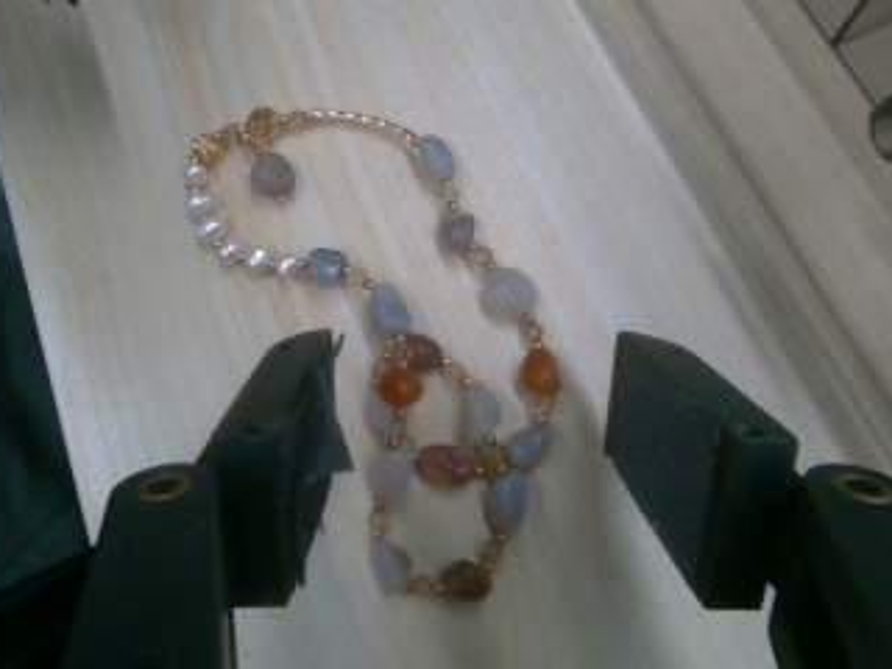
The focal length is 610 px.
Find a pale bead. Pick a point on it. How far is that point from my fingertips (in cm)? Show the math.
Where the fingertips would meet: pixel (464, 369), depth ~ 11.2 cm
Pale bead: pixel (505, 294), depth ~ 12.6 cm
Forward = object depth - fingertip depth = 12.6 - 11.2 = 1.4 cm
Right of the fingertips ~ 1.0 cm
Down from the fingertips ~ -1.5 cm
Total distance = sqrt(forward**2 + right**2 + down**2) = sqrt(1.4**2 + 1.0**2 + (-1.5)**2) = 2.3 cm
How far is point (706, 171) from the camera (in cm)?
13.1
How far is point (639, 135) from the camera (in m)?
0.134
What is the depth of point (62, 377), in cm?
12.6
